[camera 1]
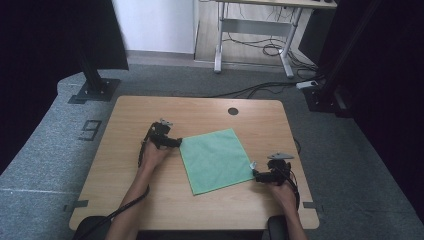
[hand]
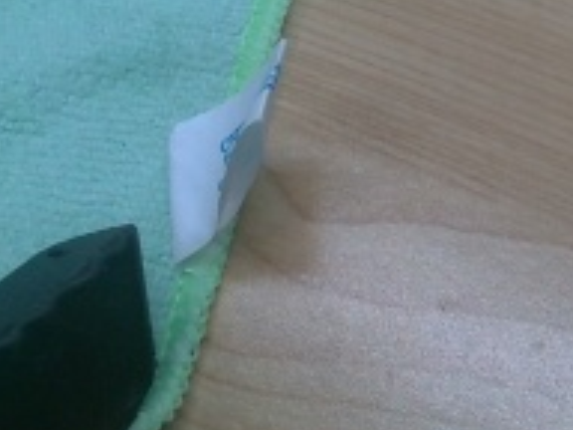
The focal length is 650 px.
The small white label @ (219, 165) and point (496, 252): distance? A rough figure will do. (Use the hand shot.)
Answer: 48 millimeters
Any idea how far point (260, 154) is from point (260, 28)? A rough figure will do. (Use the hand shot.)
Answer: 29 millimeters
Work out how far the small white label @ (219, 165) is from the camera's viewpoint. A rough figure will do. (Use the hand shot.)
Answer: 112 millimeters
